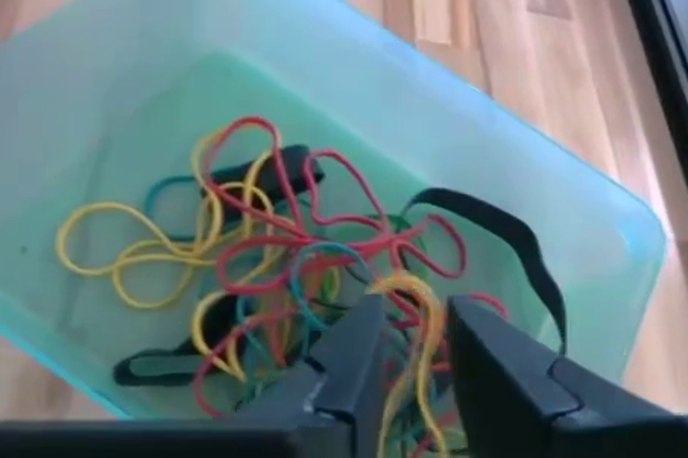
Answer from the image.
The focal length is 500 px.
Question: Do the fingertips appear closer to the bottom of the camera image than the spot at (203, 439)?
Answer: No.

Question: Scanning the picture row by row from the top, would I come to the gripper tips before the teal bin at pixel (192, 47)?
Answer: No.

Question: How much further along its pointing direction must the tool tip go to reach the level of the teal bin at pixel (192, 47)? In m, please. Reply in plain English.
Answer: 0.183 meters ahead.

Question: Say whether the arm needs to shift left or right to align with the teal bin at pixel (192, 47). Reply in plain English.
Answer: Left for the teal bin at pixel (192, 47).

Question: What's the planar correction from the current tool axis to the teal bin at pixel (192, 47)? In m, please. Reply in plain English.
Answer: You'd move 0.110 meters left and 0.058 meters up.

